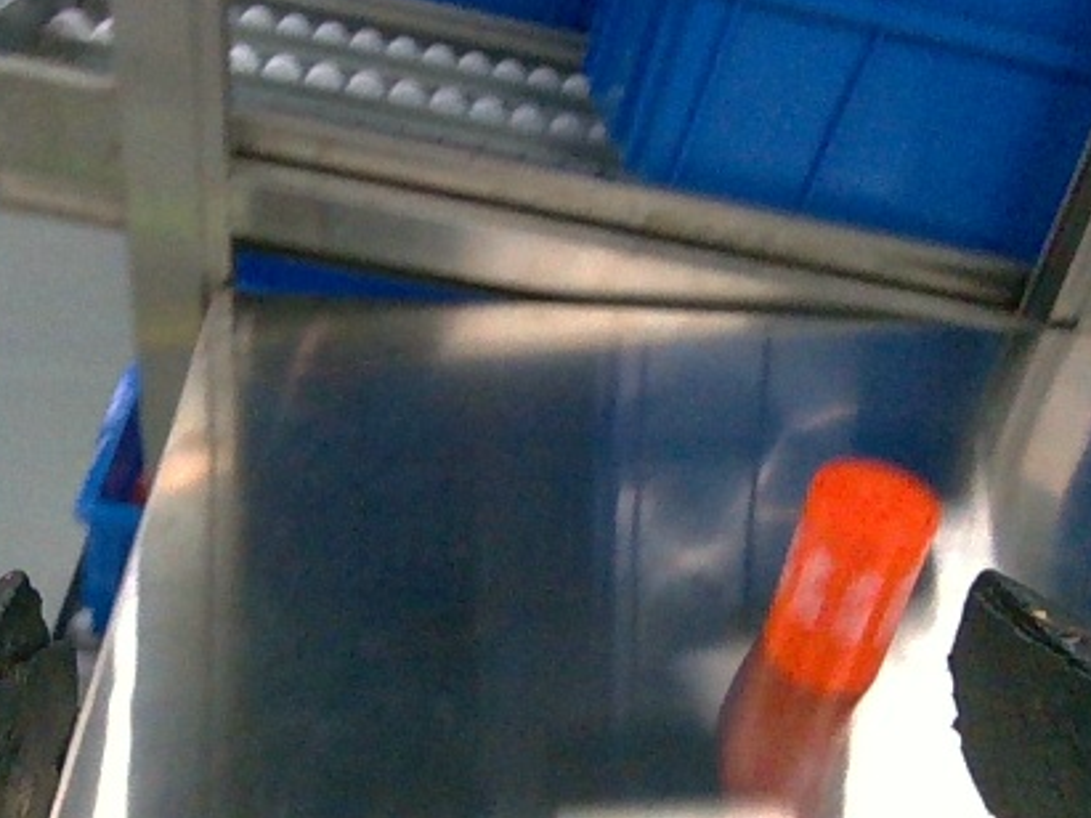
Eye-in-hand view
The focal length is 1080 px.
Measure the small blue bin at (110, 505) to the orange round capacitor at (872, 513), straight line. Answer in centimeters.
Somewhere around 69.6 centimeters.
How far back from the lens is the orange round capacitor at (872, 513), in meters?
Roughly 0.400 meters from the viewpoint.
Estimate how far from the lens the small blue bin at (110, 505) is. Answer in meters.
Close to 0.939 meters.
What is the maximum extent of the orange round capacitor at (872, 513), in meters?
Maybe 0.096 meters.
